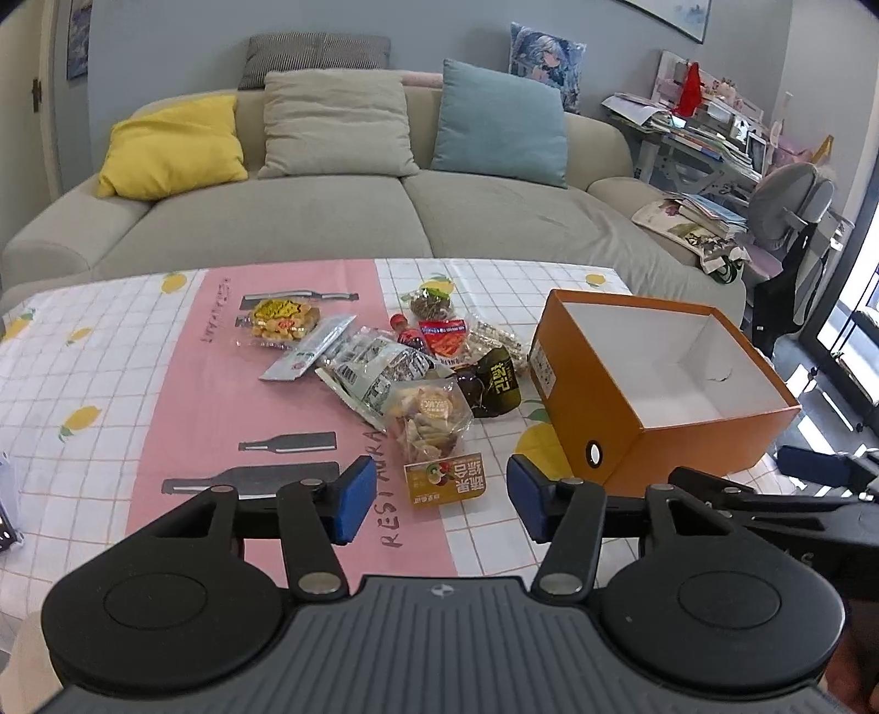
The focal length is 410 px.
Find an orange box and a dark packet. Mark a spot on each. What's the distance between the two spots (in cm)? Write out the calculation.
Orange box: pixel (645, 385), depth: about 52.3 cm
Dark packet: pixel (489, 385), depth: about 43.3 cm
Offset in the image plane: about 23.3 cm
Depth offset = 52.3 - 43.3 = 9.0 cm
Straight-line distance = sqrt(offset in the image plane^2 + depth offset^2) = sqrt(23.3^2 + 9.0^2) = 25.0 cm
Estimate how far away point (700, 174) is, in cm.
130.7
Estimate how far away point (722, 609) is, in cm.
4.5
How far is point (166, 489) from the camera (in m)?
0.308
